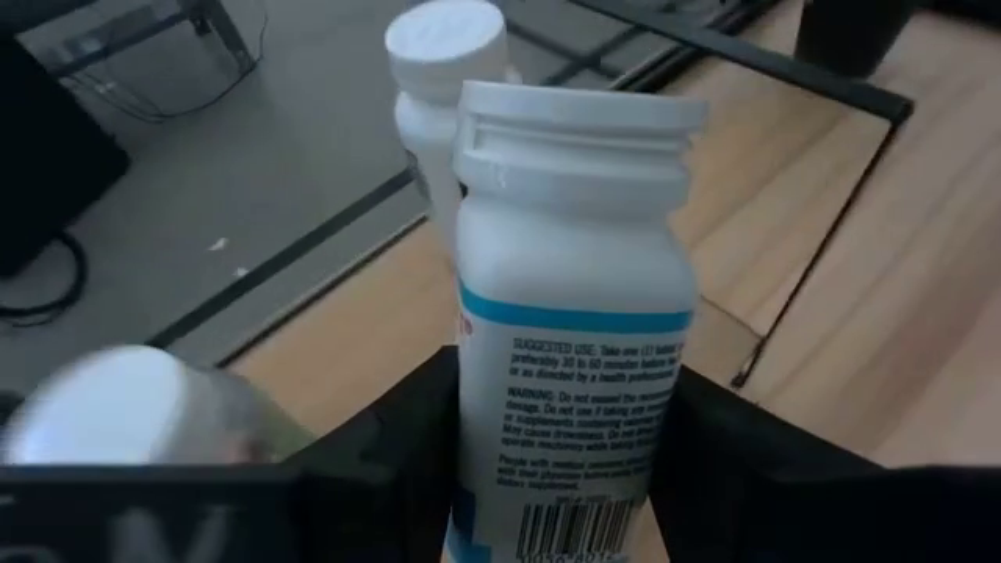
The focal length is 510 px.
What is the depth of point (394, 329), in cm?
28.3
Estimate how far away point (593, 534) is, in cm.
9.1
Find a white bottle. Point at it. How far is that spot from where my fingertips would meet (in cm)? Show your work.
Where the fingertips would meet: at (550, 374), depth ~ 11.0 cm
White bottle: at (579, 294), depth ~ 7.1 cm
Forward = object depth - fingertip depth = 7.1 - 11.0 = -3.9 cm
Right of the fingertips ~ 0.1 cm
Down from the fingertips ~ -1.8 cm
Distance = sqrt(forward**2 + right**2 + down**2) = sqrt((-3.9)**2 + 0.1**2 + (-1.8)**2) = 4.3 cm
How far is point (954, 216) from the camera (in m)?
0.33
